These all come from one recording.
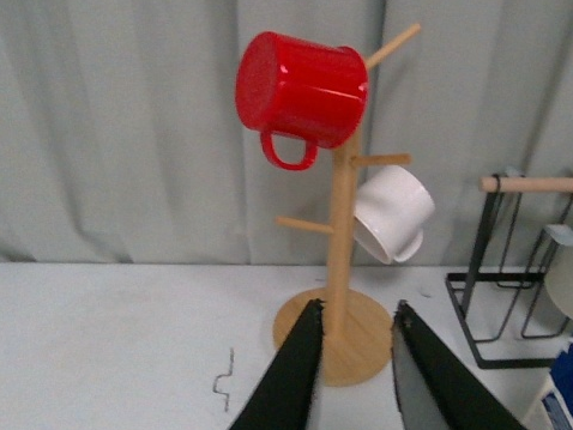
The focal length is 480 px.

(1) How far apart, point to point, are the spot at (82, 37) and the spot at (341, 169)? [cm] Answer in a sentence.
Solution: Taking depth into account, the spot at (82, 37) and the spot at (341, 169) are 24.6 centimetres apart.
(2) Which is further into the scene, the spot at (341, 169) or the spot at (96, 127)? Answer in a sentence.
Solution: Measured from the camera, the farther of the spot at (341, 169) and the spot at (96, 127) is the spot at (96, 127).
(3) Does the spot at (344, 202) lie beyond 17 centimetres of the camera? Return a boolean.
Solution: true
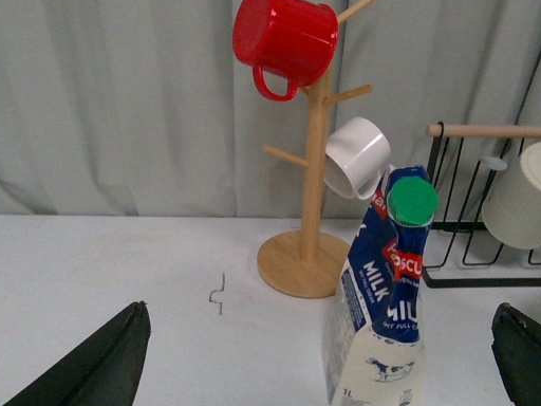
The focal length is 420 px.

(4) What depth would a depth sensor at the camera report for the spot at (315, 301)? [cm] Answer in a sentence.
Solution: Seen from the camera, the spot at (315, 301) lies at a depth of 47.4 centimetres.
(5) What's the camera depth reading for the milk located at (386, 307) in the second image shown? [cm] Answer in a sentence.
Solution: From the lens, the milk located at (386, 307) in the second image shown is about 28.1 centimetres away.
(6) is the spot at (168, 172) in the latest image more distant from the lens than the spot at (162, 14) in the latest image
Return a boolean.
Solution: true
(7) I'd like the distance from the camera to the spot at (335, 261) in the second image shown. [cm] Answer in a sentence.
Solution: The camera is separated from the spot at (335, 261) in the second image shown by 51.7 centimetres.
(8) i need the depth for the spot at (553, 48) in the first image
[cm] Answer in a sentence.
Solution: Along the camera's viewing axis, the spot at (553, 48) in the first image is 41.4 centimetres out.
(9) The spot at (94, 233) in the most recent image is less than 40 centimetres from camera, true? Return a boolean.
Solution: false
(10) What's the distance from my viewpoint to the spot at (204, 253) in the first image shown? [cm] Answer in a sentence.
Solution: As far as I can tell, the spot at (204, 253) in the first image shown is 57.7 centimetres from the camera.
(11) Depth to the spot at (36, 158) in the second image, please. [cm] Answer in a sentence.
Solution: The depth of the spot at (36, 158) in the second image is 55.5 centimetres.
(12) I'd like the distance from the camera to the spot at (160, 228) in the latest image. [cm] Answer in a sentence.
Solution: The range from the camera to the spot at (160, 228) in the latest image is 59.8 centimetres.
